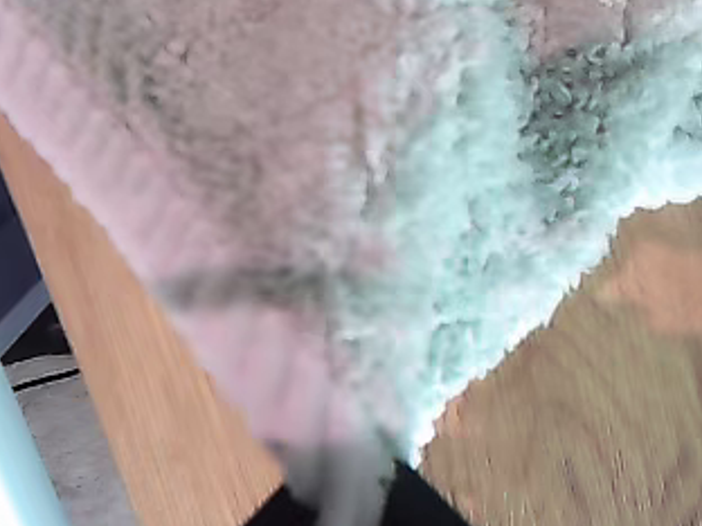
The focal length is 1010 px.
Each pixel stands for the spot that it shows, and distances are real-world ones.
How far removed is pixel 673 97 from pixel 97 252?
12.1 centimetres

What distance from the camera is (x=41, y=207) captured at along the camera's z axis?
217 millimetres

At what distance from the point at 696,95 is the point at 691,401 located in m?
0.068

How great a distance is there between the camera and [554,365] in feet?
0.699

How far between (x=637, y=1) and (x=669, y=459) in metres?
0.099

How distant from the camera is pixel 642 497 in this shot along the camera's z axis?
0.219m

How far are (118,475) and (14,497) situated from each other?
26mm

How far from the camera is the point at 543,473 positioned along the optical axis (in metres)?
0.220

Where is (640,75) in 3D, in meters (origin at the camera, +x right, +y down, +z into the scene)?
(0.049, -0.032, 0.174)

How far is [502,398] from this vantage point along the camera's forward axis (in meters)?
0.217

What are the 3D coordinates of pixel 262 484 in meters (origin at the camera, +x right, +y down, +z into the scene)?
(-0.020, 0.050, 0.230)

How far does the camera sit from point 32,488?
244 mm

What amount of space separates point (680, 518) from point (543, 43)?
0.110 metres

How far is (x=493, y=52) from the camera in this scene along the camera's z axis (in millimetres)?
173

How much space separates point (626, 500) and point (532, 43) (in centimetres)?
10.4

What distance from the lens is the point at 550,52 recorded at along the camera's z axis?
0.173m

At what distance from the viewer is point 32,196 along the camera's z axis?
0.710ft

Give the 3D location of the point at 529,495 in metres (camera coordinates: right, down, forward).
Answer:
(0.039, 0.051, 0.222)
